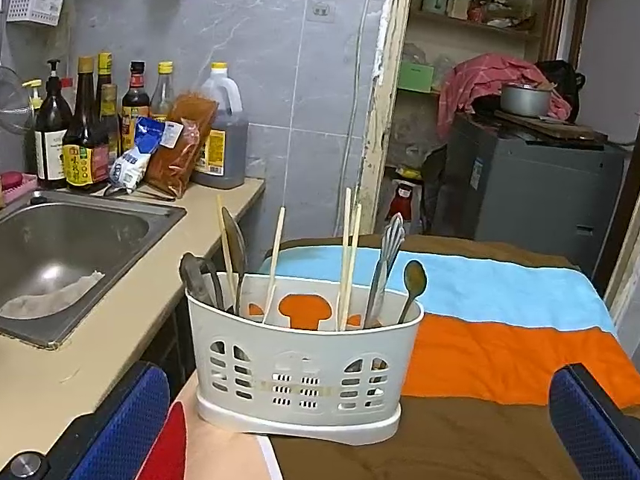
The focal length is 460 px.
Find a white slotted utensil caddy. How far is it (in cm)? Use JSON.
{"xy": [298, 374], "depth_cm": 34.1}
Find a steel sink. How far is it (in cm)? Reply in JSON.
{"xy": [47, 251], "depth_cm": 74.7}
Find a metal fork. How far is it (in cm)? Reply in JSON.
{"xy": [387, 255], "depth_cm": 38.0}
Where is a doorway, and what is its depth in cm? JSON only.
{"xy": [524, 106], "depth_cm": 156.4}
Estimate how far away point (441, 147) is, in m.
2.11
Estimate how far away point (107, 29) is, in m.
0.86
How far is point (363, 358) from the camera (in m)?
0.34
